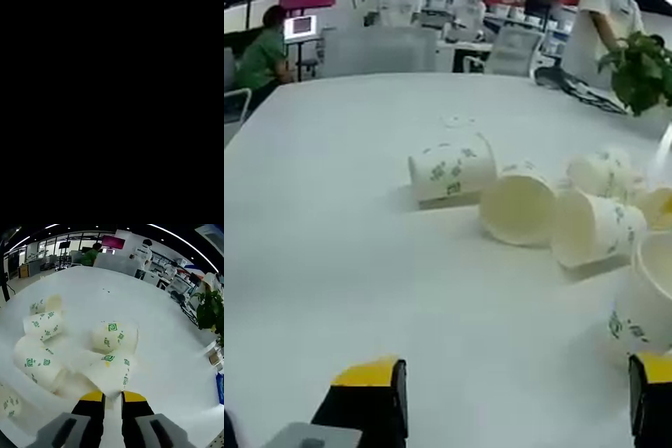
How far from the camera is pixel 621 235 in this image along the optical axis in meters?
0.237

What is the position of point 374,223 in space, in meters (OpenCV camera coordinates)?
(-0.079, -0.001, 0.310)

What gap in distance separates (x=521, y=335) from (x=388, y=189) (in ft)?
0.774

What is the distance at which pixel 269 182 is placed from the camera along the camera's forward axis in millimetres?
368

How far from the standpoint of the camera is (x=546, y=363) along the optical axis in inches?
7.45

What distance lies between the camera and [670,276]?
16.6cm

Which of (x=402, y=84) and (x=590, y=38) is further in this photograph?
(x=590, y=38)

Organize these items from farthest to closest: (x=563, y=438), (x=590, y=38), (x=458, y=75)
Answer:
(x=590, y=38), (x=458, y=75), (x=563, y=438)

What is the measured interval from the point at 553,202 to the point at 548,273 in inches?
2.63

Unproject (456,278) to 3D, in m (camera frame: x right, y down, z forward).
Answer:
(0.006, 0.047, 0.254)

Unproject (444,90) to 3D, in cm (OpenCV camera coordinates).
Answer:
(-2.5, -38.4, 80.2)

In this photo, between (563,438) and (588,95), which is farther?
(588,95)

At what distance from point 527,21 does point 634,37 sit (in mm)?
4764

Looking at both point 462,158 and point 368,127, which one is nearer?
point 462,158

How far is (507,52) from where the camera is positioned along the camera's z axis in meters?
2.135

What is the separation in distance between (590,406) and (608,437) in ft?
0.090

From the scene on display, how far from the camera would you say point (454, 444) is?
0.476 ft

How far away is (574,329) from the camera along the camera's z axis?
211 millimetres

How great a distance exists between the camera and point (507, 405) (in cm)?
16.5

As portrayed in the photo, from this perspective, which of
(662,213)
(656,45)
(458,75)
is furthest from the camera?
(458,75)

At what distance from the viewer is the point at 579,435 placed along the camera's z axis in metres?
0.142

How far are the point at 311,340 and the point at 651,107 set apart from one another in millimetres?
926

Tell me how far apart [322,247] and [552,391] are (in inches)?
9.40
